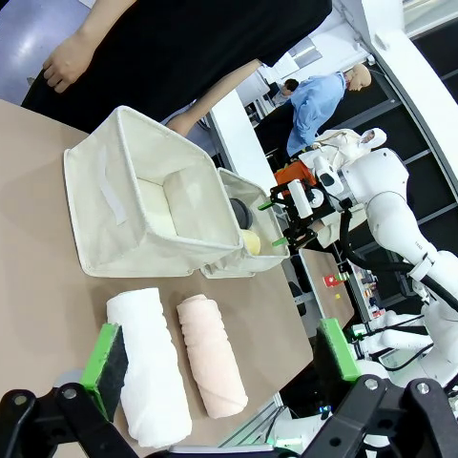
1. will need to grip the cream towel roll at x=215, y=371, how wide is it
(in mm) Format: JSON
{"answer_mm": 74}
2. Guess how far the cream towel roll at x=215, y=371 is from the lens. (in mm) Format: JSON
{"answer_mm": 538}
